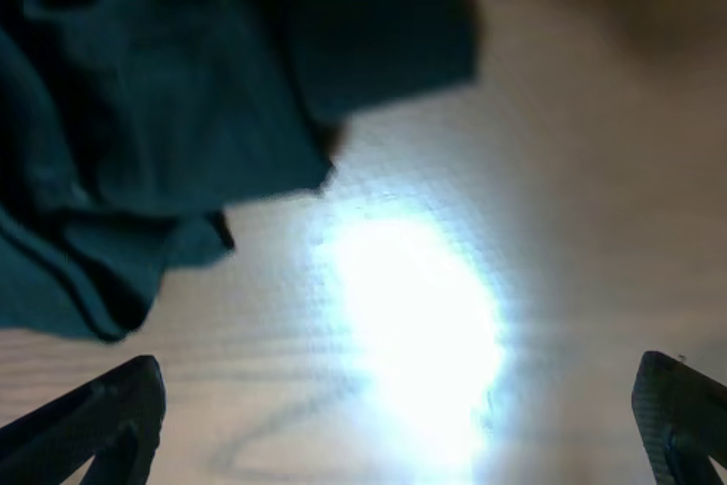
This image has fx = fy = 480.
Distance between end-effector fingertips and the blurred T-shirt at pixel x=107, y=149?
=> 128 mm
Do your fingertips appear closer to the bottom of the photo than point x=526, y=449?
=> no
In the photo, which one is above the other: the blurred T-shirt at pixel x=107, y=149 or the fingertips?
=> the blurred T-shirt at pixel x=107, y=149
